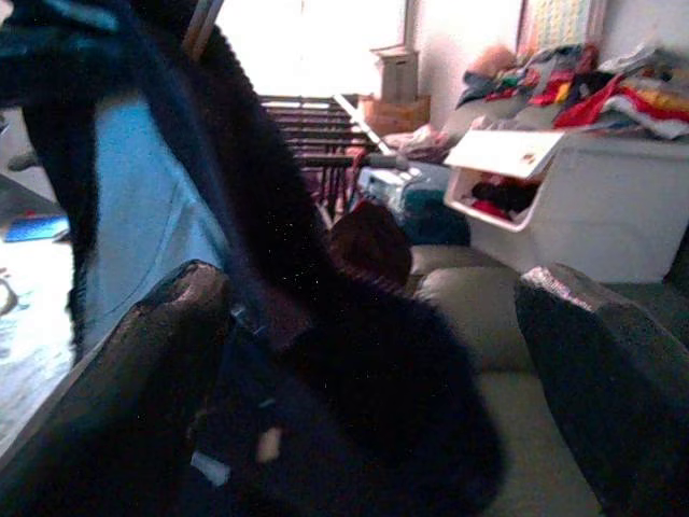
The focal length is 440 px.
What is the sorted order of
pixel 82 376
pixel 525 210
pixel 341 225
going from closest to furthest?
pixel 82 376 < pixel 341 225 < pixel 525 210

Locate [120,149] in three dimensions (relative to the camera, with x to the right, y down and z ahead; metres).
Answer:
(-0.093, -0.045, 0.181)

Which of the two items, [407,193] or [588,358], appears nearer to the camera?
[588,358]

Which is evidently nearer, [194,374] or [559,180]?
[194,374]

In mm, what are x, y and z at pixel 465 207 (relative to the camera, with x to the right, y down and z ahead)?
(273, -108, 968)

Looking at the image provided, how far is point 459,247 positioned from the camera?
1.005 metres

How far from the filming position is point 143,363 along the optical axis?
61 millimetres

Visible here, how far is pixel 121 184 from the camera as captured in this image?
188mm

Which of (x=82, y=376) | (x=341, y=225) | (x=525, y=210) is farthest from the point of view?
(x=525, y=210)

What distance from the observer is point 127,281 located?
207 millimetres

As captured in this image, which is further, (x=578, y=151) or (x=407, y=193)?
(x=407, y=193)

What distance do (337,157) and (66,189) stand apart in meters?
0.487

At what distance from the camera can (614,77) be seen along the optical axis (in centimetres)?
107.7

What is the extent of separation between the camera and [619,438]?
6.7 cm

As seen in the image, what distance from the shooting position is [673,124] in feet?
3.153

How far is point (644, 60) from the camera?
3.317 ft

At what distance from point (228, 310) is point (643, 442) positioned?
2.99 inches

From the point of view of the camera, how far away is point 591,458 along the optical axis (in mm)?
74

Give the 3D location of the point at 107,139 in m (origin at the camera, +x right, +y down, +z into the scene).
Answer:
(-0.099, -0.049, 0.182)

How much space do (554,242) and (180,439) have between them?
2.701ft

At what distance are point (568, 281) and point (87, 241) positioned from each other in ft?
0.673

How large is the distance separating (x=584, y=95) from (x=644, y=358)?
1290 millimetres

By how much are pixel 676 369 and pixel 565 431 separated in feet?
0.096
